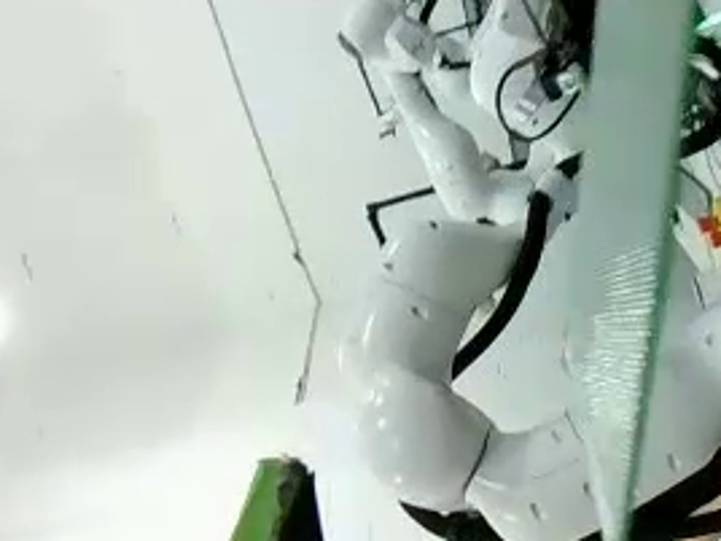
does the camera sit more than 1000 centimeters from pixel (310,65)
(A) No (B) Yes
(A)
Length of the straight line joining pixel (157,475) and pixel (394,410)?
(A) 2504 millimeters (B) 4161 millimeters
(B)
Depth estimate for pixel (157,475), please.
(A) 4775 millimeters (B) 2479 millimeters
(A)
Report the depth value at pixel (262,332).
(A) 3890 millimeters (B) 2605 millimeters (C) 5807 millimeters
(C)
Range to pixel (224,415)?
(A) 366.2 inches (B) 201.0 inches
(B)
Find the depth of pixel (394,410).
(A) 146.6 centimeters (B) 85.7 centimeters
(B)
